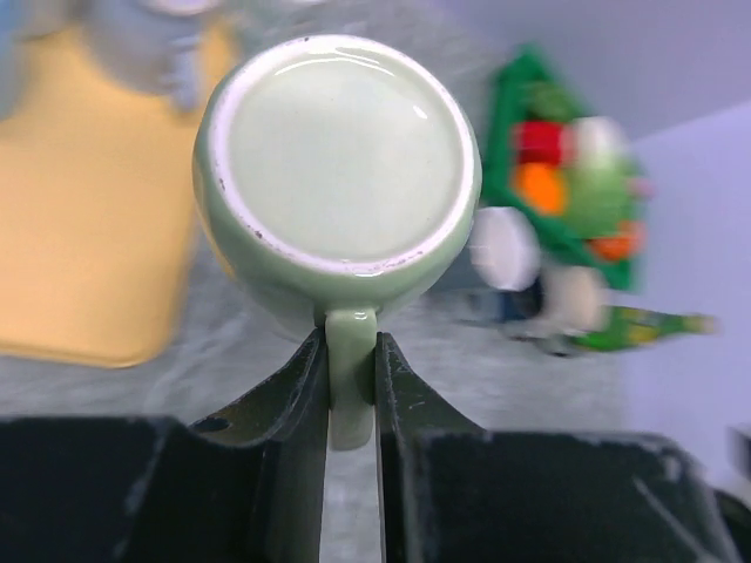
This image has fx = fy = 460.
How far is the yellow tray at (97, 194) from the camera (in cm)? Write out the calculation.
Physical size ≈ 21.8 cm
Edge pixels: (83, 362), (104, 74)
Apparent size = √((104 − 83)² + (362 − 74)²) = 289 px
Depth = focal length × physical size ÷ apparent size = 460 × 21.8 ÷ 289 = 34.7 cm
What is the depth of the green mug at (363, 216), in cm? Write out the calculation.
Physical size ≈ 7.1 cm
Edge pixels: (244, 288), (477, 149)
Apparent size = √((477 − 244)² + (288 − 149)²) = 271 px
Depth = focal length × physical size ÷ apparent size = 460 × 7.1 ÷ 271 = 12.1 cm
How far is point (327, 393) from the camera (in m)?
0.122
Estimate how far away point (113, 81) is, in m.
0.352
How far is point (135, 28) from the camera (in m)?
0.308
